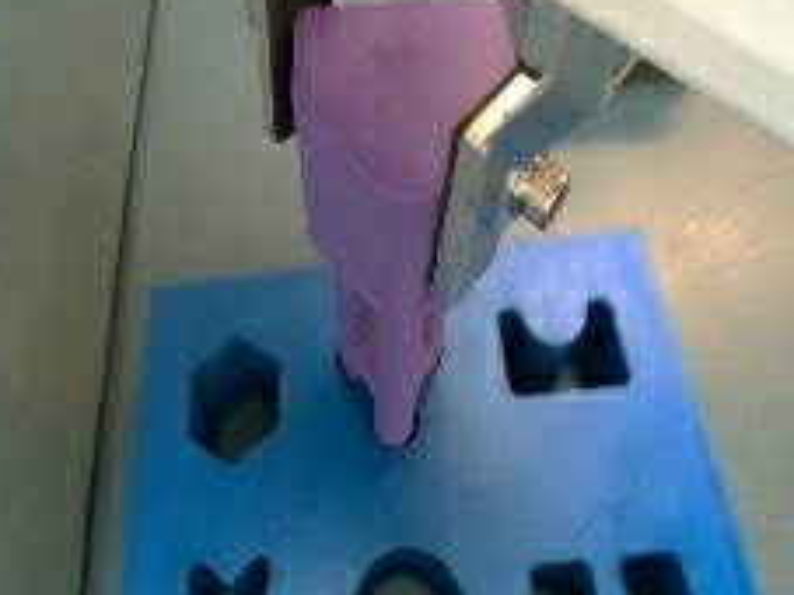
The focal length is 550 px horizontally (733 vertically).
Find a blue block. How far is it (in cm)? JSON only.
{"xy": [603, 498], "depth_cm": 20.8}
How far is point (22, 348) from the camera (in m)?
0.263
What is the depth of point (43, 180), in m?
0.299
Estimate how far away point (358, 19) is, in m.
0.145
